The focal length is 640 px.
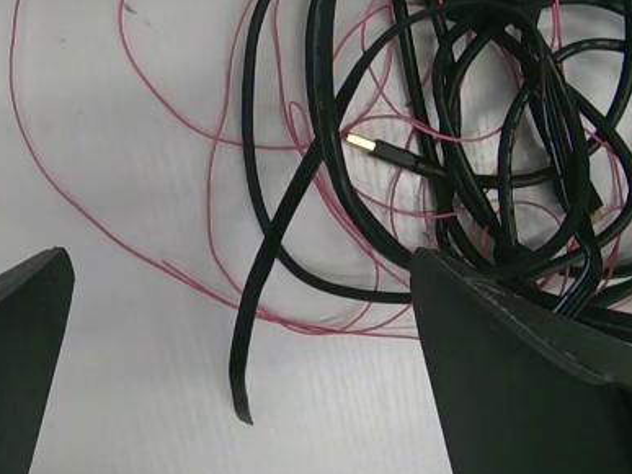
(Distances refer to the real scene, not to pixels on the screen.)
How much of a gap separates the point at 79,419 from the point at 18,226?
93 millimetres

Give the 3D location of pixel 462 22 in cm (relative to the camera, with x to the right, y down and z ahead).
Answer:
(5.9, -8.6, 25.9)

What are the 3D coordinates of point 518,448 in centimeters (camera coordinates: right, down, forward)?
(2.9, 3.1, 9.9)

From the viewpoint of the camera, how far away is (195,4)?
0.271 m

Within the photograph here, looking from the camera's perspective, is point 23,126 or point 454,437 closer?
point 454,437

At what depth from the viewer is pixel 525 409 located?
0.314 ft

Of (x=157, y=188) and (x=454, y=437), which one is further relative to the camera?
(x=157, y=188)

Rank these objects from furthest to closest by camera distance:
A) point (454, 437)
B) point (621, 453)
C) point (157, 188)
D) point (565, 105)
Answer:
point (157, 188)
point (565, 105)
point (454, 437)
point (621, 453)

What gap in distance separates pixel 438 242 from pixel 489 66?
79 millimetres

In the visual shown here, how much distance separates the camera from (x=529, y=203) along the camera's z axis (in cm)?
28.5

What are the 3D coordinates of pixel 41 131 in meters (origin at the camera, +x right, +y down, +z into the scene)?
(-0.123, -0.047, 0.273)

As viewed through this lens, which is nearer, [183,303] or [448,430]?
[448,430]

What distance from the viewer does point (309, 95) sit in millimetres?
272

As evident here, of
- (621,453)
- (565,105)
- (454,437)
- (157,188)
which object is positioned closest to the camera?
(621,453)

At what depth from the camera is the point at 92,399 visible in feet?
0.948

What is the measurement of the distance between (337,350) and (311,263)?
0.041 m

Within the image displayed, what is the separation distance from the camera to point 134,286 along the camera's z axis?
28.4cm

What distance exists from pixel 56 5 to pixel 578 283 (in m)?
0.238

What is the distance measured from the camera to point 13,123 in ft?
0.892

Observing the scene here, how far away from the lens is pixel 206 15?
0.272 metres

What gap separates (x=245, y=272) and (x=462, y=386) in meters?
0.175

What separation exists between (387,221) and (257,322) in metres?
0.073

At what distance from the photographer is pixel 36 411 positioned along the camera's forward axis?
0.405ft
